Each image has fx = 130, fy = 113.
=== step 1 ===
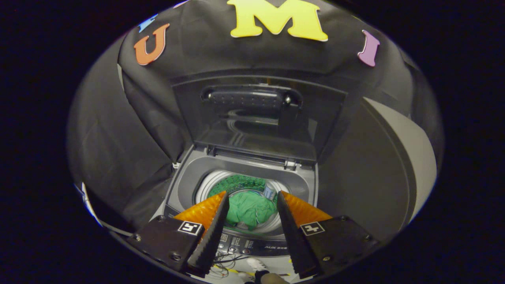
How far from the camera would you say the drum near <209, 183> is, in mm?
317mm
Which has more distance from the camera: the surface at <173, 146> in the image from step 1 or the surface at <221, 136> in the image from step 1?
the surface at <173, 146> in the image from step 1
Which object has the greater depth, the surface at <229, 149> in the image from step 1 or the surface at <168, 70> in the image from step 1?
the surface at <168, 70> in the image from step 1
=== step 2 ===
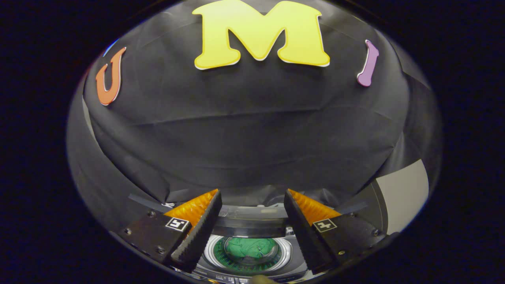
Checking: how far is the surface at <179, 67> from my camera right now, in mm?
224mm
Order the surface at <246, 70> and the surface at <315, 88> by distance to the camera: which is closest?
the surface at <246, 70>
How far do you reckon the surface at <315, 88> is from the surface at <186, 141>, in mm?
473mm
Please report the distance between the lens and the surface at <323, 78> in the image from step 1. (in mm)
407mm
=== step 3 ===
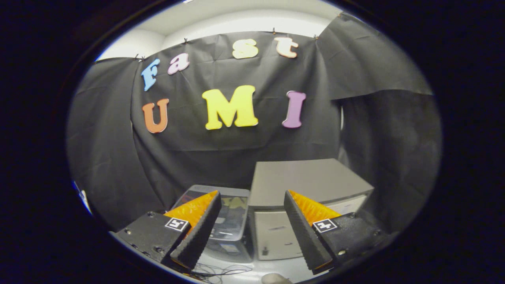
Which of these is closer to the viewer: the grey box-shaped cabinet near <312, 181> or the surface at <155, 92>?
the grey box-shaped cabinet near <312, 181>
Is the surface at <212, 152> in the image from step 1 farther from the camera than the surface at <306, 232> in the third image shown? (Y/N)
Y
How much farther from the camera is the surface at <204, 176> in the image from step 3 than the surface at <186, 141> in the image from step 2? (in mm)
507mm
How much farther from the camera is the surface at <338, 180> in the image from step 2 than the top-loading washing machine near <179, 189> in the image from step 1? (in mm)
482mm
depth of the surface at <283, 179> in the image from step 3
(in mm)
373mm
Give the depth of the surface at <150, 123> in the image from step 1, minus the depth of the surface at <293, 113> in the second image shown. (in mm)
281mm
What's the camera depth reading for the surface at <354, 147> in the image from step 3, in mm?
632mm
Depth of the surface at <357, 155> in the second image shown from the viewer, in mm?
579mm
